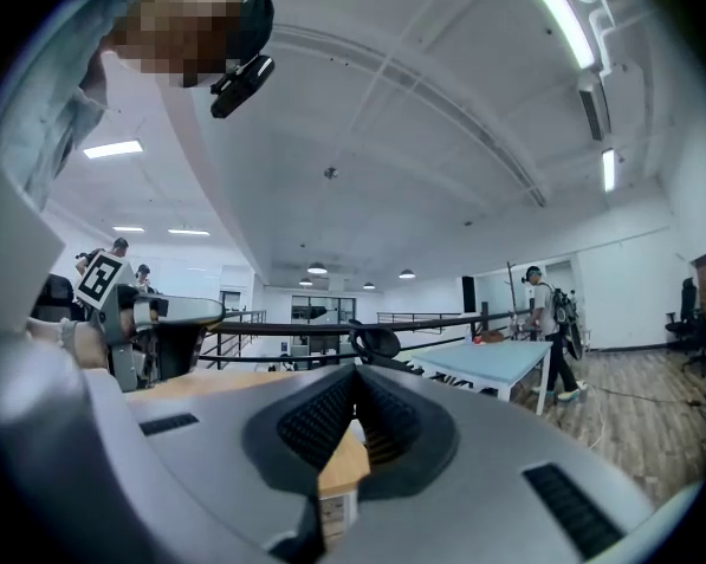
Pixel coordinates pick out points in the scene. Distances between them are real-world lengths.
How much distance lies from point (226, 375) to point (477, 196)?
4652mm

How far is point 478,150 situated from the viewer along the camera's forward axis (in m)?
2.004

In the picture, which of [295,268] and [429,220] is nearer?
[429,220]

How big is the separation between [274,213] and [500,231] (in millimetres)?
5605

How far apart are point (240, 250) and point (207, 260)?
2524 millimetres

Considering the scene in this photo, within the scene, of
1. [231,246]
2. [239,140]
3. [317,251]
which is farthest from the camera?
[317,251]

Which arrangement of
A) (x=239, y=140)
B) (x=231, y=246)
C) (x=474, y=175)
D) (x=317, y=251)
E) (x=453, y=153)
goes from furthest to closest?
(x=317, y=251) → (x=231, y=246) → (x=474, y=175) → (x=453, y=153) → (x=239, y=140)

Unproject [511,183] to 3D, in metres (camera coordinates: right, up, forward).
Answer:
(3.132, 1.926, 2.489)

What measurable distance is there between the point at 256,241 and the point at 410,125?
11.053ft

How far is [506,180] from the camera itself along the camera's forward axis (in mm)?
2437

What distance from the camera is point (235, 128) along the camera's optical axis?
1.172 m

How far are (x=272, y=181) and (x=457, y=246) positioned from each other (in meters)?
4.934

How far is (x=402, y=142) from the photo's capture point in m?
2.144

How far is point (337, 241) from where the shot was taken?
5477 mm

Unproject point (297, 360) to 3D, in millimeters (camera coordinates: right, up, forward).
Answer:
(-385, -540, 1152)

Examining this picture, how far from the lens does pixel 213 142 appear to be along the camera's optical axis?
90.9 centimetres

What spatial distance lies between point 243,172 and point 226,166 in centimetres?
53.6

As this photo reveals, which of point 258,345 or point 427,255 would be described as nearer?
point 258,345

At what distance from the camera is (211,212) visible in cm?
365.9

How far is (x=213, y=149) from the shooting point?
0.948m

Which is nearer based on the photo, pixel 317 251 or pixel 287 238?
pixel 287 238

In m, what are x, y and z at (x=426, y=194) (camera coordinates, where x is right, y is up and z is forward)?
(1.502, 1.796, 3.243)

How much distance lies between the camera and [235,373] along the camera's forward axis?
82.8 centimetres
